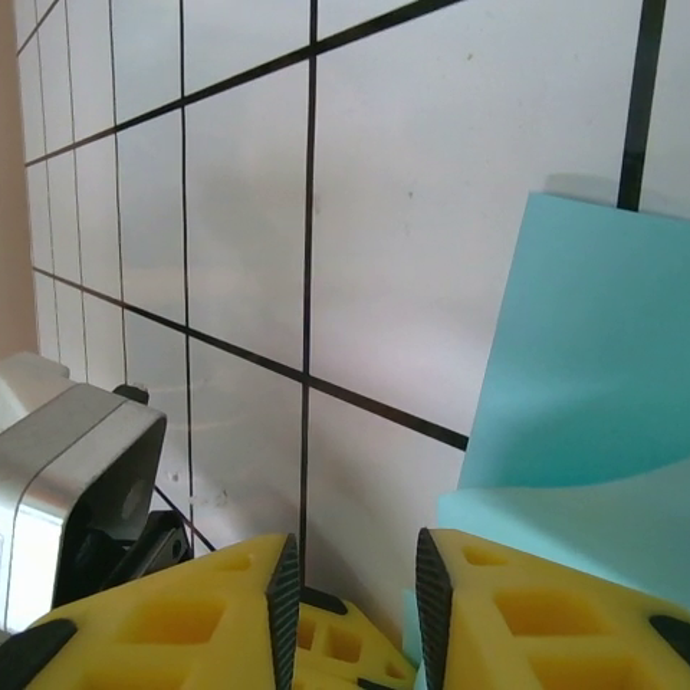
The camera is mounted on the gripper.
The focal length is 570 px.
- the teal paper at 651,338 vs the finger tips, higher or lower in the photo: higher
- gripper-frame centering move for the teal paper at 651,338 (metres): 0.051 right and 0.031 up
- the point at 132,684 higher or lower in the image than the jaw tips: lower
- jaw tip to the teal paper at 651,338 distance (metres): 0.063
